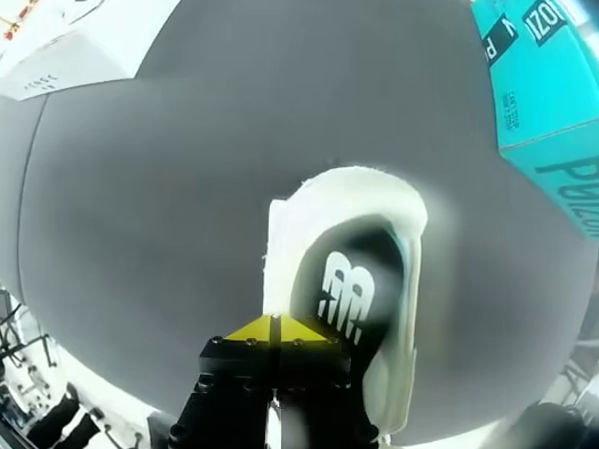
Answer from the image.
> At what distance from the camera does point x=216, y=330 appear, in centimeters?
18.9 centimeters
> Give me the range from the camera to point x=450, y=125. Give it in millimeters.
190 millimeters
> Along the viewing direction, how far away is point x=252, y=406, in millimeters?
54 millimeters
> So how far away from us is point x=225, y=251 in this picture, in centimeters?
18.7 centimeters
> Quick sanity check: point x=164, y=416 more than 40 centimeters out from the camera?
Nope
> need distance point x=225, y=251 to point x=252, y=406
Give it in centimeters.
14.5 centimeters
